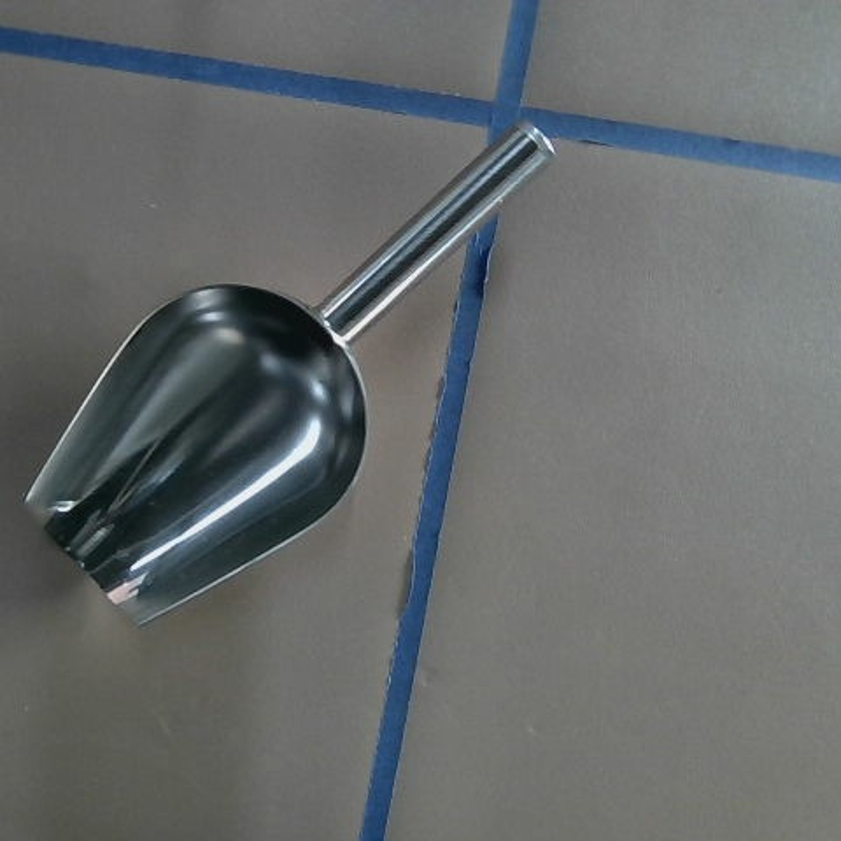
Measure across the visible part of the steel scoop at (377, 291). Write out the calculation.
Real span: about 23.6 cm
Edges: (73, 558), (548, 143)
Span in the image = sqrt((548 - 73)^2 + (558 - 143)^2) = 631 px
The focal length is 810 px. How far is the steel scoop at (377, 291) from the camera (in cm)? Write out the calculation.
Distance = focal length * real span / span in the image = 810 * 23.6 / 631 = 30.3 cm
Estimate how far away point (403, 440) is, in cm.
33.0
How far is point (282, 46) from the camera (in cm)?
32.2
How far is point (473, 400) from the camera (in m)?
0.327
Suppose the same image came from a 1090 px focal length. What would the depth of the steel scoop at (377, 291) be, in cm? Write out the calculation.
Distance = focal length * real span / span in the image = 1090 * 23.6 / 631 = 40.8 cm
